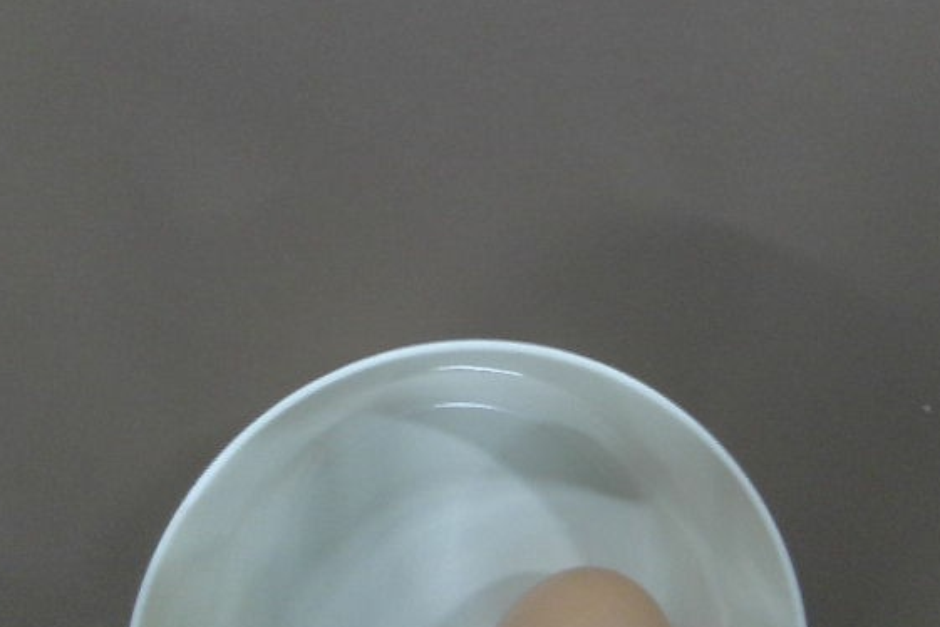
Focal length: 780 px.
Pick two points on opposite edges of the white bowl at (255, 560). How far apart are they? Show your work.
Physical span ≈ 11.0 cm
Edges: (175, 517), (769, 517)
Span in the image = 769 − 175 = 594 px
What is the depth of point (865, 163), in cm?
19.5
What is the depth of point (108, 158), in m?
0.18
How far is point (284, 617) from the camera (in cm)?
17.6
